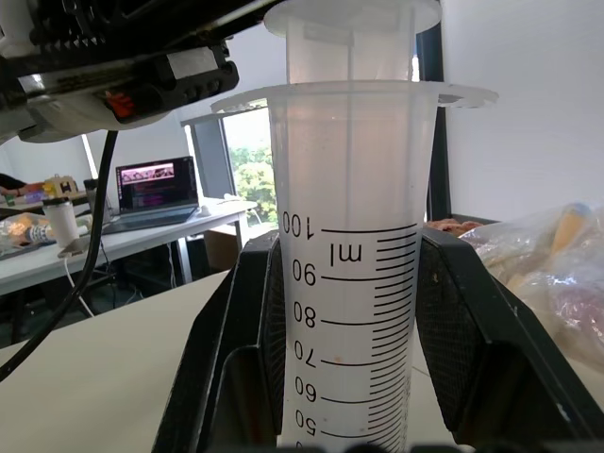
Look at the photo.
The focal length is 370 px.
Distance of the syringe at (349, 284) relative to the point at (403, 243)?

Roughly 1.4 cm.

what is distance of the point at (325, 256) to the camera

I'd estimate 7.5 cm.

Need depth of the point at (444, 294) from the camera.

About 7.0 cm from the camera.

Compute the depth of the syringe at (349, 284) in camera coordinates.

Looks like 7.6 cm.

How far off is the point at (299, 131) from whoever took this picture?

The camera is 7.2 cm from the point at (299, 131).

